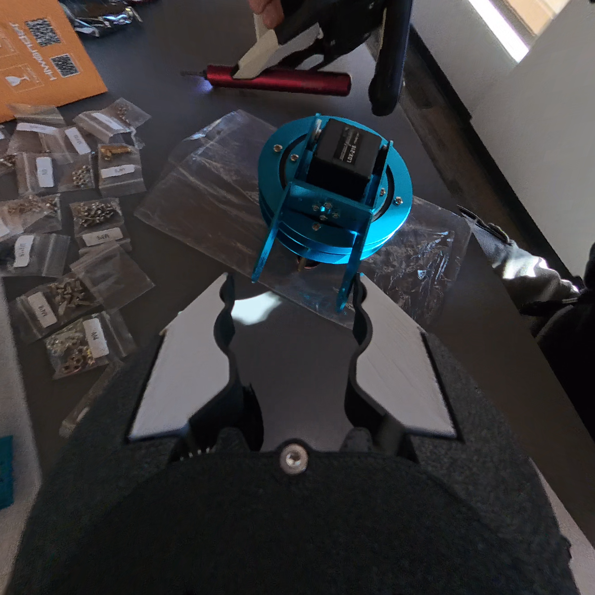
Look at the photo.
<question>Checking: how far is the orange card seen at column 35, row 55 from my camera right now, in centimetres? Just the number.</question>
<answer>21.9</answer>
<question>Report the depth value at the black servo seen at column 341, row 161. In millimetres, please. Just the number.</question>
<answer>160</answer>
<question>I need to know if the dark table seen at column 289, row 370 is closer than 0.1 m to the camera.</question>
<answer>nope</answer>
